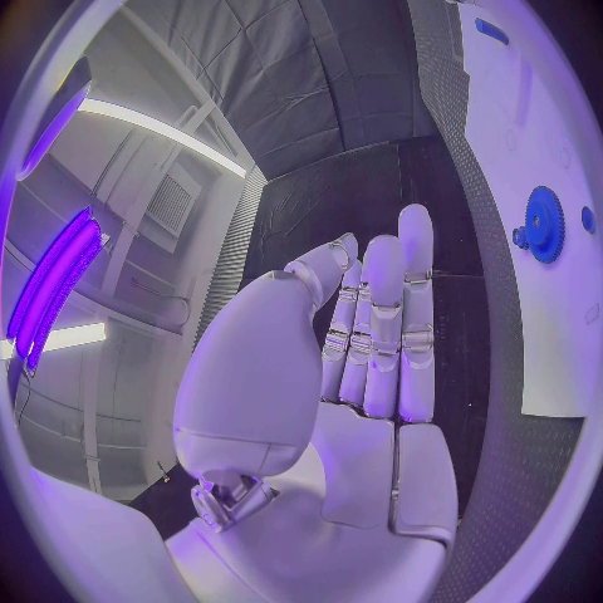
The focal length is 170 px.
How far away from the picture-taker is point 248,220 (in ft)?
4.129

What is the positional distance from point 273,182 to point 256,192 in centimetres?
17.8

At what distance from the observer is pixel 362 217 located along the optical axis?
0.792 meters

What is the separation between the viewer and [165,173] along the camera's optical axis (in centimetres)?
103.5

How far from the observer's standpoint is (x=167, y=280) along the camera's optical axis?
1361 mm

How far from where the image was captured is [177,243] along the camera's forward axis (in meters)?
1.442

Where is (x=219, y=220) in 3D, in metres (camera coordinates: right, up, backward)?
(-0.856, 0.664, -1.510)

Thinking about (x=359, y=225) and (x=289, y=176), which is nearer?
(x=359, y=225)

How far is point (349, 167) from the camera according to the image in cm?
92.9

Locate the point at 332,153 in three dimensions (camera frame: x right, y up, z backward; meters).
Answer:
(0.200, 0.864, -1.046)

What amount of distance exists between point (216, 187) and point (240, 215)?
812 mm

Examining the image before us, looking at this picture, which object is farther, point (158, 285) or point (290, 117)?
point (158, 285)

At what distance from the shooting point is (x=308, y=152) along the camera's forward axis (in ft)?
3.538

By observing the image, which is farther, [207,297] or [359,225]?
[207,297]

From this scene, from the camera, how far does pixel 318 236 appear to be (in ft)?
2.886

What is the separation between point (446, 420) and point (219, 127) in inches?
139.20

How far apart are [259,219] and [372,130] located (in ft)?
3.076

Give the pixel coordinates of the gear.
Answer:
[543, 222]
